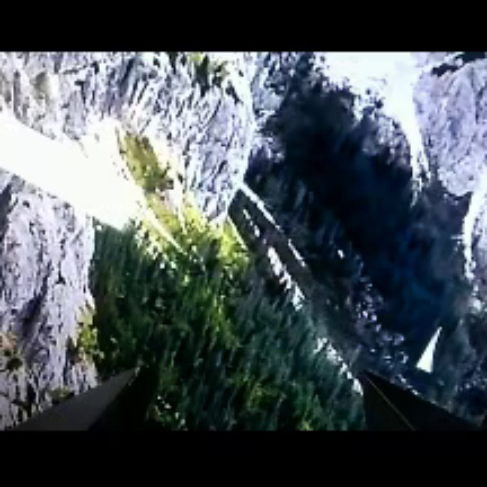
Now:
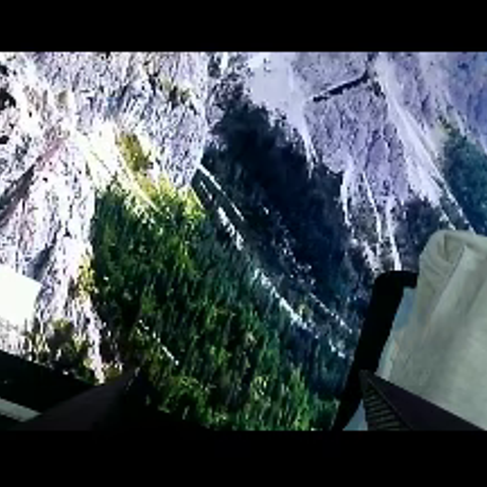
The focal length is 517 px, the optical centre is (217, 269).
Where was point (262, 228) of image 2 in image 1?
[333, 280]
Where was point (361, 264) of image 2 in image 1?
[485, 339]
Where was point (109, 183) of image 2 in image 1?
[112, 211]
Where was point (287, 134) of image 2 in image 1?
[383, 132]
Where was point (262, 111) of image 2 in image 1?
[344, 95]
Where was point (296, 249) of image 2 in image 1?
[383, 312]
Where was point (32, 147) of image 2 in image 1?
[6, 159]
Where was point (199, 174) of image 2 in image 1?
[241, 198]
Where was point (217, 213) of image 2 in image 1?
[266, 256]
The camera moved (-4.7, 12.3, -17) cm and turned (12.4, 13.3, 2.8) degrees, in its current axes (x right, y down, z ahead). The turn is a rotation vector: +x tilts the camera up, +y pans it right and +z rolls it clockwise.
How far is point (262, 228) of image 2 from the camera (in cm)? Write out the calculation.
In image 1: (333, 280)
Lens distortion: small
Corrected for the turn = (333, 280) rotated by (-12.4, -13.3, -2.8) degrees = (215, 390)
Shift in y = 390 - 228 = 162 px
Pixels from centre = 390 - 269 = 121 px
Depth = (focal length * move down - pixels from centre * move ahead) / shift = (517 * 12.3 - 121 * (-17)) / 162 = (6359.1 - (-2057)) / 162 = 8416.1 / 162 = 52.0 cm
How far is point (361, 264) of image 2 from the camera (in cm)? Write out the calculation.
In image 1: (485, 339)
Lens distortion: small
Corrected for the turn = (485, 339) rotated by (-12.4, -13.3, -2.8) degrees = (361, 437)
Shift in y = 437 - 264 = 173 px
Pixels from centre = 437 - 269 = 168 px
Depth = (focal length * move down - pixels from centre * move ahead) / shift = (517 * 12.3 - 168 * (-17)) / 173 = (6359.1 - (-2856)) / 173 = 9215.1 / 173 = 53.3 cm
